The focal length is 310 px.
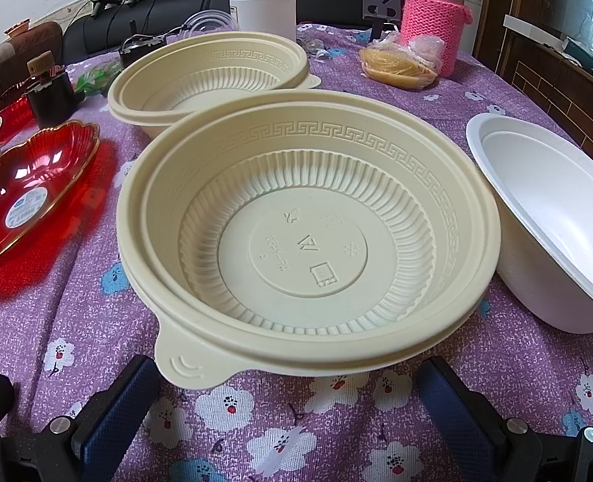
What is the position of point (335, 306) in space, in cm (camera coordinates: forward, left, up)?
(12.7, -1.6, -2.7)

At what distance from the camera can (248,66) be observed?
0.24 meters

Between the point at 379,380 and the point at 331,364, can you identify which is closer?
the point at 331,364

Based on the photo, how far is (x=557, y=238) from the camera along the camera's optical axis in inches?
5.99

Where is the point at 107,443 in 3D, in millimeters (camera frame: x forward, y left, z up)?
(61, 52, -55)

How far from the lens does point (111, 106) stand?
6.77 inches

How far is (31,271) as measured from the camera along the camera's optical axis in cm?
13.5

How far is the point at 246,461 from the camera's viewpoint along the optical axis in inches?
3.43

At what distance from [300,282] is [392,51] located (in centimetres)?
30.4

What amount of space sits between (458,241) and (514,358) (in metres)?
0.06

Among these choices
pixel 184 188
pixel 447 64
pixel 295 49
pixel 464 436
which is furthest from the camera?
pixel 447 64

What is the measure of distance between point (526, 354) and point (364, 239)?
0.322ft

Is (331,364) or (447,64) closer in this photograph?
(331,364)

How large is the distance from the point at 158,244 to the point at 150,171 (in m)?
0.04

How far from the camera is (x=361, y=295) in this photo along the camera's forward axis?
5.10 inches

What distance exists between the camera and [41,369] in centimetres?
10.0

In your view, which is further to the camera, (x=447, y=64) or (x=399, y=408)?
(x=447, y=64)

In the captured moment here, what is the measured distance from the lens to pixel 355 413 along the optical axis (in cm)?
9.5

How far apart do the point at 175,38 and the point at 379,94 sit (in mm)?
237

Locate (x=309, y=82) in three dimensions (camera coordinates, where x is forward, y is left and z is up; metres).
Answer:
(0.182, -0.009, 0.101)

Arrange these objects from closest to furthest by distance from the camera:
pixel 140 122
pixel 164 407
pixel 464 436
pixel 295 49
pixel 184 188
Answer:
pixel 464 436 < pixel 164 407 < pixel 184 188 < pixel 140 122 < pixel 295 49

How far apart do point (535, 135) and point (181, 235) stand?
21.6cm

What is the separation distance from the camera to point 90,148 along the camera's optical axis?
0.18 meters
